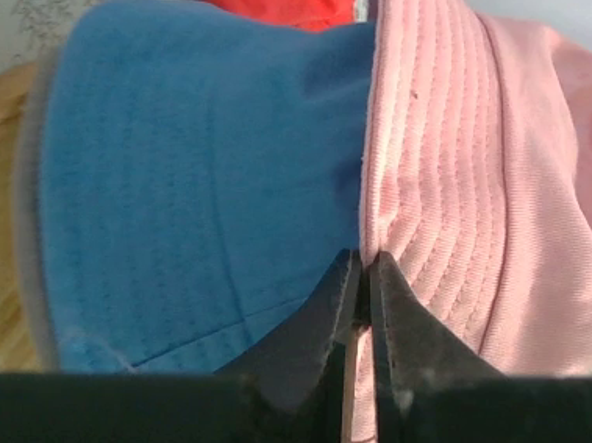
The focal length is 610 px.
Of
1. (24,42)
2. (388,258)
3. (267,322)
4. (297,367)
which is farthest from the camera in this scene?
(24,42)

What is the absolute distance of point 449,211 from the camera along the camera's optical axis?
0.606ft

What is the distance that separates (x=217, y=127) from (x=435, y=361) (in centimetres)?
13.4

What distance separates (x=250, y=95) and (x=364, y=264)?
0.087m

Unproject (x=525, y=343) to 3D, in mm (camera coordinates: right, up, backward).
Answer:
(76, -41, -197)

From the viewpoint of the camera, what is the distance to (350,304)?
0.110m

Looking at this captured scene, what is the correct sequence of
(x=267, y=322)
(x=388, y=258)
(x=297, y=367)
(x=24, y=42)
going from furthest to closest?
(x=24, y=42), (x=267, y=322), (x=388, y=258), (x=297, y=367)

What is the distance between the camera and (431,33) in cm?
18.8

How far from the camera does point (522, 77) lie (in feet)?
0.746

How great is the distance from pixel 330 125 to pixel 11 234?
0.452 ft

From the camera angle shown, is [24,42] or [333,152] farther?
[24,42]

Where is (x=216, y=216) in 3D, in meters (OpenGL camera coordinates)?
(-0.024, 0.002, -0.189)

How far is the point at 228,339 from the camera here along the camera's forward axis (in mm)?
179

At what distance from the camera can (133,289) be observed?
192 mm

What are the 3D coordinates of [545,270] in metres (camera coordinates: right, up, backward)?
(0.087, -0.017, -0.204)

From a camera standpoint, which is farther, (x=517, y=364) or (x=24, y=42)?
(x=24, y=42)

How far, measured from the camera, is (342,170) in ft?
0.599

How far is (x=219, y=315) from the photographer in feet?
0.598

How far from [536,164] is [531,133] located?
1.4 cm

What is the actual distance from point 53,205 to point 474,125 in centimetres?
13.9

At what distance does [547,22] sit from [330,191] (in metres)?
0.698

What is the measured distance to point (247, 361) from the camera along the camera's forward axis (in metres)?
0.086

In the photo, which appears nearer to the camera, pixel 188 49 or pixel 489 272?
pixel 489 272
